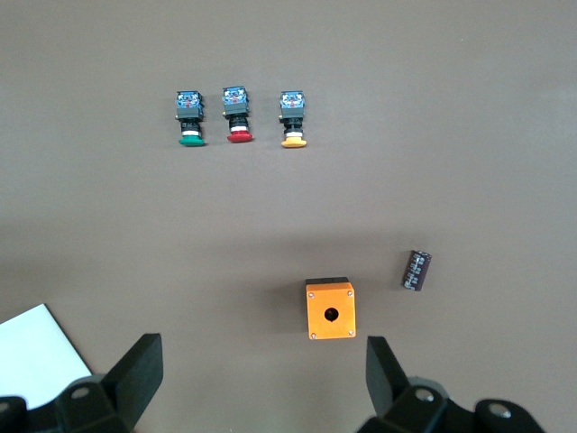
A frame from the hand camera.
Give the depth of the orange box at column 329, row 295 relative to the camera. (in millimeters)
about 527 millimeters
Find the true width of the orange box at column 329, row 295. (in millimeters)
about 71 millimeters
